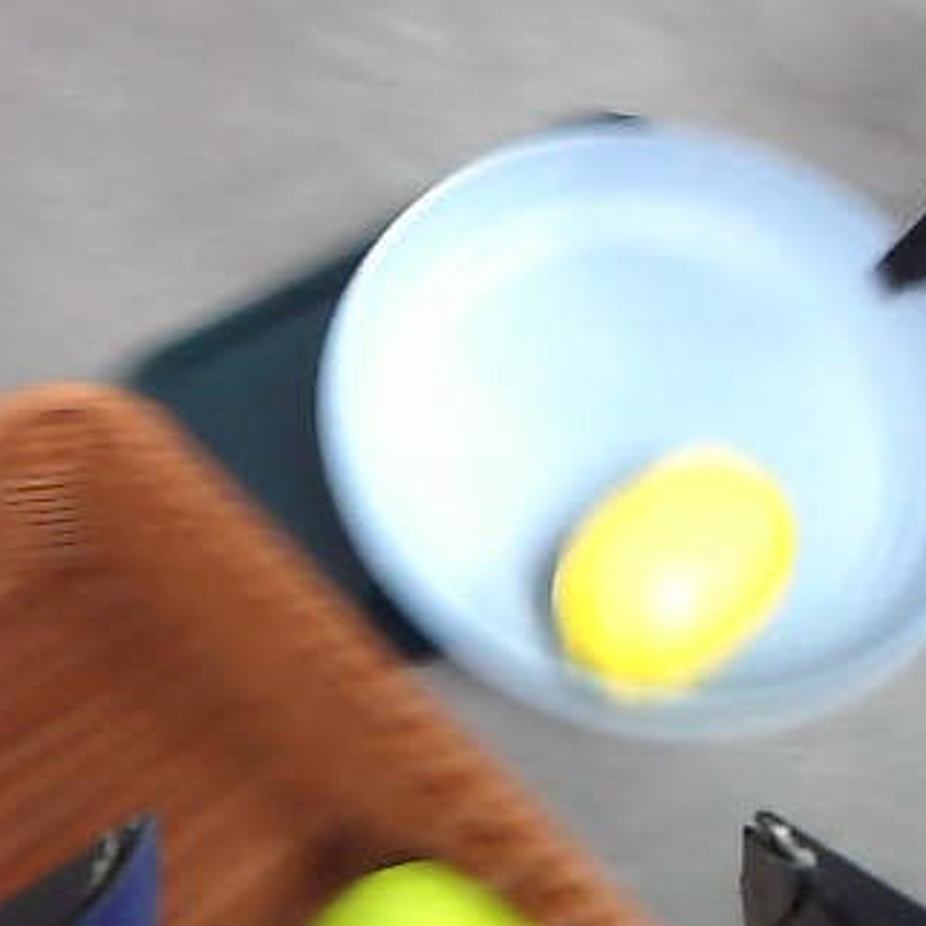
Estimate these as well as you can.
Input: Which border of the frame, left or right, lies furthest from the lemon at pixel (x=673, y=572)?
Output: Left.
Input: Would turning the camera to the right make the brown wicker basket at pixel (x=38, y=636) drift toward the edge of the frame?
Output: Yes.
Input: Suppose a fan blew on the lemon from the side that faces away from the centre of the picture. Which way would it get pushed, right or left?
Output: Left.
